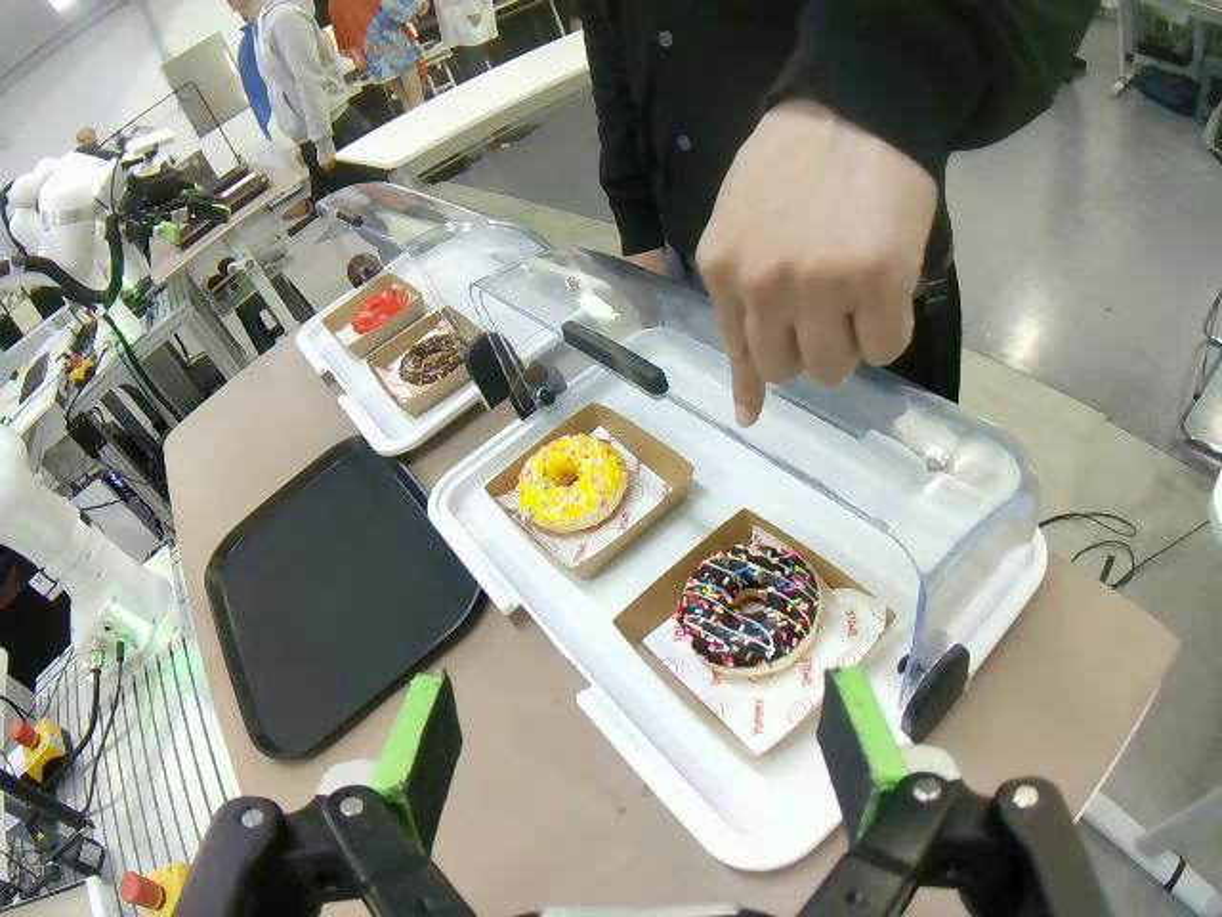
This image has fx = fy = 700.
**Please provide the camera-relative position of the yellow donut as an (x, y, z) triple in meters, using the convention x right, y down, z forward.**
(-0.020, 0.002, 0.569)

